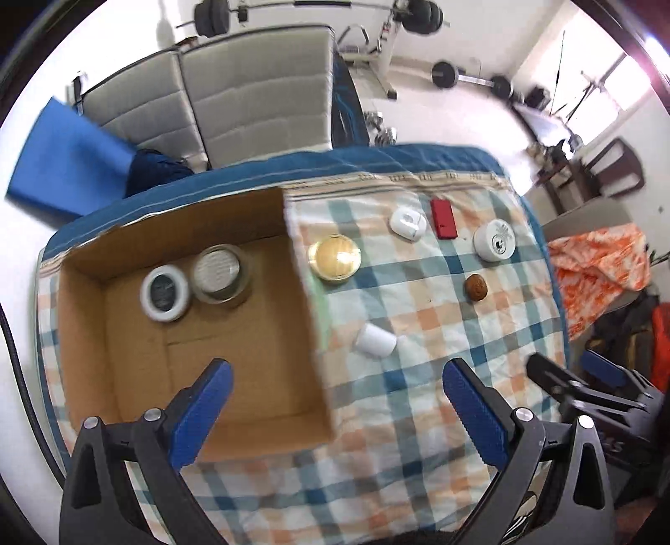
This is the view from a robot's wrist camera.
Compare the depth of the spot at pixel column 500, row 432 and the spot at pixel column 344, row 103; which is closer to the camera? spot at pixel column 500, row 432
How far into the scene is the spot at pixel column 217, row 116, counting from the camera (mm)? 532
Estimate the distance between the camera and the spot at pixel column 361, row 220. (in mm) 367
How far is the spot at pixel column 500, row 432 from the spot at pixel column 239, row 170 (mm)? 438
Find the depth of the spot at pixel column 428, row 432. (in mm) 306
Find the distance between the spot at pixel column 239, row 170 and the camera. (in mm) 366
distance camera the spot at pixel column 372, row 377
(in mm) 320
